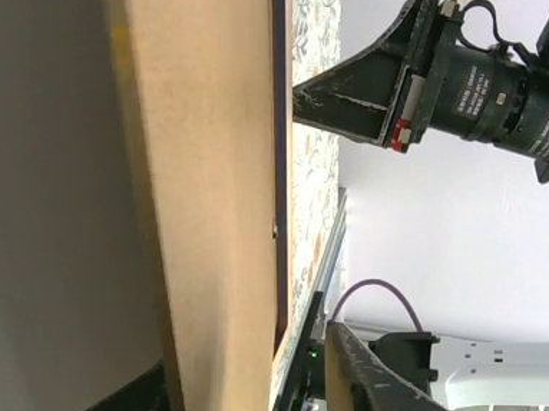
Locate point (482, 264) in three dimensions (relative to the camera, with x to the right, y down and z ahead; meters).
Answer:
(0.317, 0.090, 0.850)

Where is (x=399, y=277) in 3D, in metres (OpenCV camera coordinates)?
(0.204, 0.118, 0.911)

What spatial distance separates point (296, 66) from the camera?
0.468 metres

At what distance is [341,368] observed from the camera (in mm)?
106

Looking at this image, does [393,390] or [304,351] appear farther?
[304,351]

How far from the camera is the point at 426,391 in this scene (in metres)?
0.551

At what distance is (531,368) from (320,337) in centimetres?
25.0

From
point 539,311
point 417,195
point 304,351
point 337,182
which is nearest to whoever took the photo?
point 304,351

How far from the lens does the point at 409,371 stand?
1.864 ft

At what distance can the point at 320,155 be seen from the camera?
618 millimetres

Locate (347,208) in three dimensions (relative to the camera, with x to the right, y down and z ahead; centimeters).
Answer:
(11.1, 0.6, 86.0)

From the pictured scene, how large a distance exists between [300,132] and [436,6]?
0.577 feet

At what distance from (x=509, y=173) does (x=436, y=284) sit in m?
0.227

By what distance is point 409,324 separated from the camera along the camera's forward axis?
37.43 inches

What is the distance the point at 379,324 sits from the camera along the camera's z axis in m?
0.960

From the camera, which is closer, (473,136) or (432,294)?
(473,136)

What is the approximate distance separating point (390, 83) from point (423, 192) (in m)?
0.457

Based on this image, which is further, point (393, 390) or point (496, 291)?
point (496, 291)

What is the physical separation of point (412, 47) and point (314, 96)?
0.069 m

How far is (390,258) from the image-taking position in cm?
89.4

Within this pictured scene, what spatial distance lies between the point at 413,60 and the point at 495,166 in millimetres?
441

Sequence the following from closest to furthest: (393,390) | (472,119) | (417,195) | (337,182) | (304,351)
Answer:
(393,390), (472,119), (304,351), (337,182), (417,195)

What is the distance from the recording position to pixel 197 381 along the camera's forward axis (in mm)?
98
